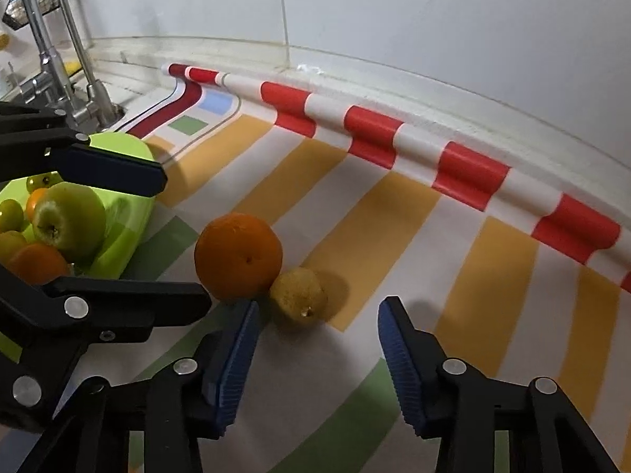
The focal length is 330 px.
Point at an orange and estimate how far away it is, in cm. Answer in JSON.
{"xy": [237, 250], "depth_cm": 13.3}
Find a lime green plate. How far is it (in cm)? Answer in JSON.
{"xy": [129, 212], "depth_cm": 17.6}
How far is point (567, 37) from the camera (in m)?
0.106
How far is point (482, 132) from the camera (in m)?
0.168
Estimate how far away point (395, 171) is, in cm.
20.9
